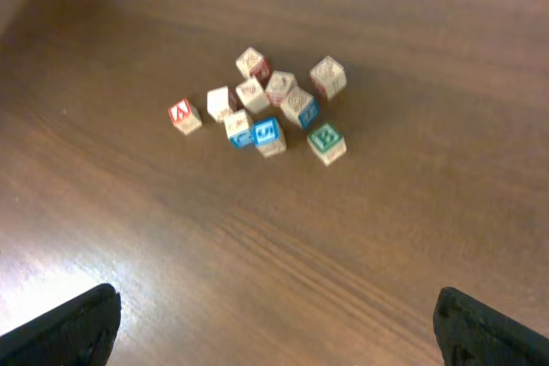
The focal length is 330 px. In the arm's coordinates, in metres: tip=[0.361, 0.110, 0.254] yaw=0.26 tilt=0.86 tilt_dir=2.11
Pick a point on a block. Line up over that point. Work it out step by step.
Block: at (326, 142)
Spot straight below the gripper: (355, 313)
Offset right in the picture ≈ -0.015 m
Offset up in the picture ≈ 0.174 m
Picture right, in the arm's axes = (cos(yaw), sin(yaw)) = (cos(0.26), sin(0.26)) = (0.966, 0.257)
Picture up, in the arm's axes = (-sin(yaw), cos(yaw)) = (-0.257, 0.966)
Move = offset right × picture right + offset up × picture up = -0.015 × (0.966, 0.257) + 0.174 × (-0.257, 0.966) = (-0.059, 0.164) m
Goal = tip + move = (0.361, 0.110) + (-0.059, 0.164) = (0.302, 0.274) m
Distance to move = √((-0.059)² + 0.164²) = 0.174 m
Lined up before moving (within 0.02 m)? 0.174 ≥ 0.02, so no
